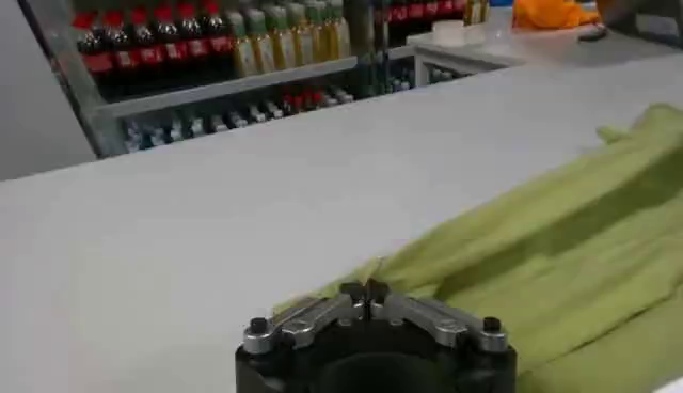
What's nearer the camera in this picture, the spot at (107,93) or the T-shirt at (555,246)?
T-shirt at (555,246)

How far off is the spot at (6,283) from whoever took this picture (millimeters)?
308

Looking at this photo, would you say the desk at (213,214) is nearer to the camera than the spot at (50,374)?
no

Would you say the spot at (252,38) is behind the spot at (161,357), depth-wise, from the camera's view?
yes

